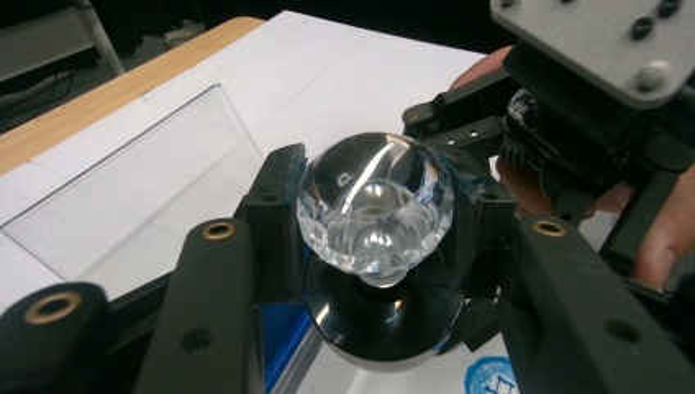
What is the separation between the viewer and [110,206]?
0.188m

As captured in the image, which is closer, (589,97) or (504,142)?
(589,97)

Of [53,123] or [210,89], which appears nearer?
[210,89]

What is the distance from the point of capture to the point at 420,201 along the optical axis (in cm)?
8.7

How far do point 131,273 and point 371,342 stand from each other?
0.210 meters

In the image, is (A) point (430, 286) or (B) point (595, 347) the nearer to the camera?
(B) point (595, 347)

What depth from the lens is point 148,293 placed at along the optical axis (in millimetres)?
73

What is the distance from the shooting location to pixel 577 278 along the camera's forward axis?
64 mm

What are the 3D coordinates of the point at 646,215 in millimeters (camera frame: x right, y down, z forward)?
(104, 6, 122)

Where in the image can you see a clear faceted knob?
[372, 201]

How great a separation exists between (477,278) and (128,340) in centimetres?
7.7

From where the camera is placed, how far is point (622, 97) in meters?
0.105

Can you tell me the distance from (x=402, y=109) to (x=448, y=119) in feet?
0.692

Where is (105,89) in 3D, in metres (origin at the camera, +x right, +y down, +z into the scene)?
(-0.299, -0.133, 0.435)

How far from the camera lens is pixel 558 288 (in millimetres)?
62

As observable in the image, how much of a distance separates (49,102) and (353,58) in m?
1.701

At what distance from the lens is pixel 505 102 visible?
0.166 meters

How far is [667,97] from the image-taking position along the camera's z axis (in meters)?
0.098
